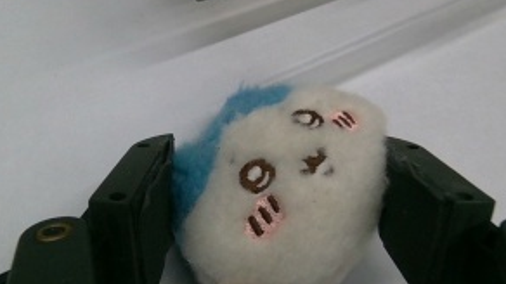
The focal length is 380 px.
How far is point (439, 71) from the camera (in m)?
0.152
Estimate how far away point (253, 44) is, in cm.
15.2
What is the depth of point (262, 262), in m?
0.071
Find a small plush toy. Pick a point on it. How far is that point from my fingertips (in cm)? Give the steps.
Where the fingertips would meet: at (281, 186), depth ~ 11.4 cm
Small plush toy: at (278, 174), depth ~ 7.6 cm
Forward = object depth - fingertip depth = 7.6 - 11.4 = -3.8 cm
Right of the fingertips ~ -0.4 cm
Down from the fingertips ~ -0.5 cm
Total distance = sqrt(forward**2 + right**2 + down**2) = sqrt((-3.8)**2 + (-0.4)**2 + (-0.5)**2) = 3.9 cm
